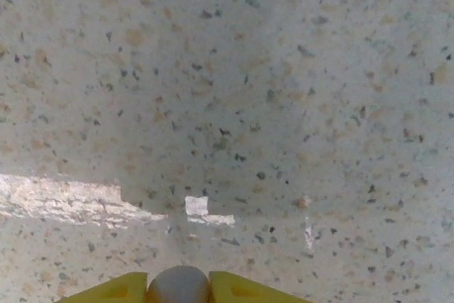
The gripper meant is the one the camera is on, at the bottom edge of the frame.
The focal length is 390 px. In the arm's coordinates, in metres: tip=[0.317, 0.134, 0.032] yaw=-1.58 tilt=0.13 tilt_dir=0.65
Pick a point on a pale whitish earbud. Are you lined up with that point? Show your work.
Pale whitish earbud: at (178, 294)
Where the gripper would land: (178, 291)
Offset right in the image ≈ 0.001 m
Offset up in the image ≈ 0.008 m
Image right, in the arm's axes = (cos(yaw), sin(yaw)) = (cos(-1.58), sin(-1.58)) = (-0.009, -1.000)
Image up, in the arm's axes = (-sin(yaw), cos(yaw)) = (1.000, -0.009)
Move = offset right × image right + offset up × image up = 0.001 × (-0.009, -1.000) + 0.008 × (1.000, -0.009) = (0.008, -0.001) m
Goal = tip + move = (0.317, 0.134) + (0.008, -0.001) = (0.325, 0.133) m
Distance to move = √(0.008² + (-0.001)²) = 0.008 m
Lined up (within 0.02 m)? 0.008 < 0.02, so yes
